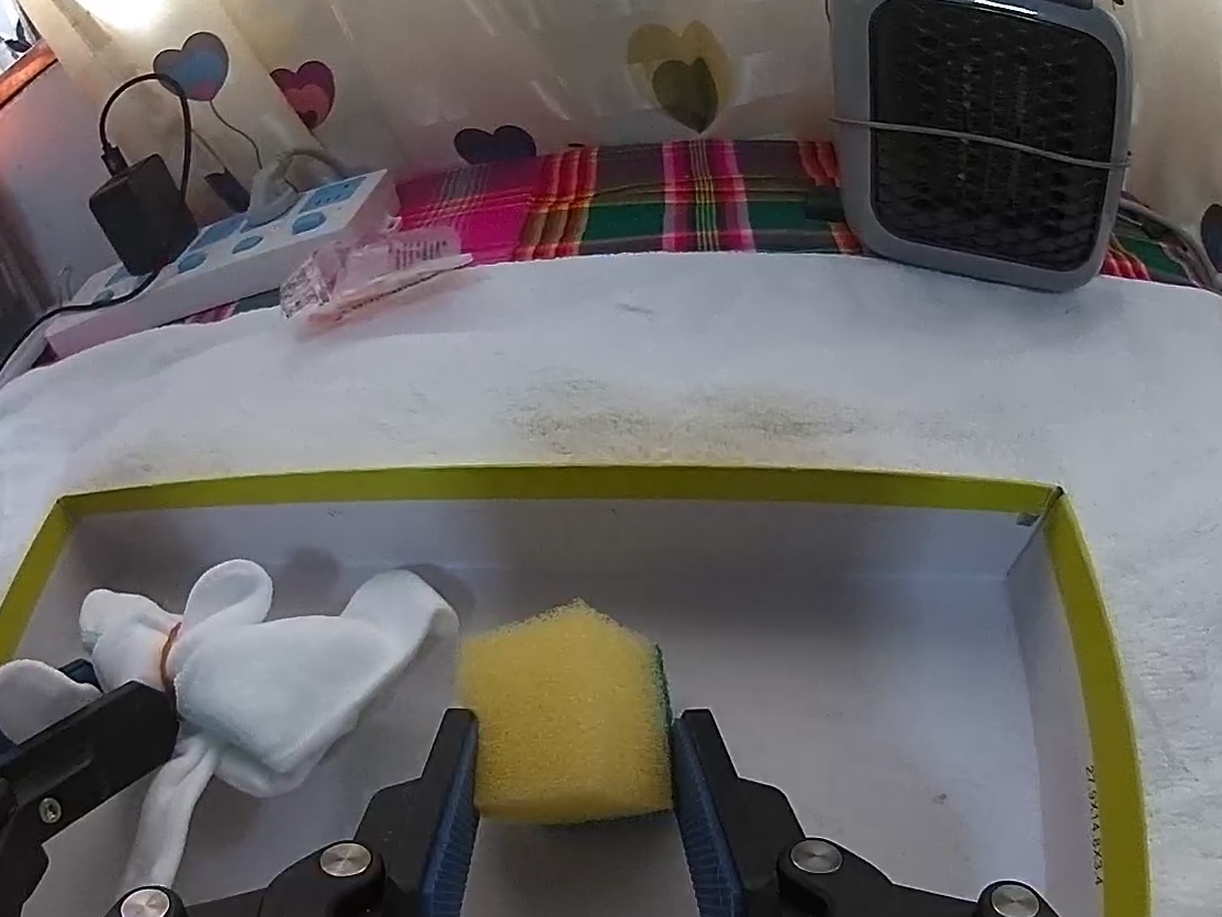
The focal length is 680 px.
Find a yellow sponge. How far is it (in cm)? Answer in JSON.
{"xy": [563, 693], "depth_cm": 10.8}
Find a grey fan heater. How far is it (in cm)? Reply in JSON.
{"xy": [985, 82], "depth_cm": 15.5}
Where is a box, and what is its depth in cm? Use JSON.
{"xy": [899, 648], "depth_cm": 13.4}
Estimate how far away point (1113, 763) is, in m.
0.086
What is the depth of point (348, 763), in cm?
14.0
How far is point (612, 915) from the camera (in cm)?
11.4
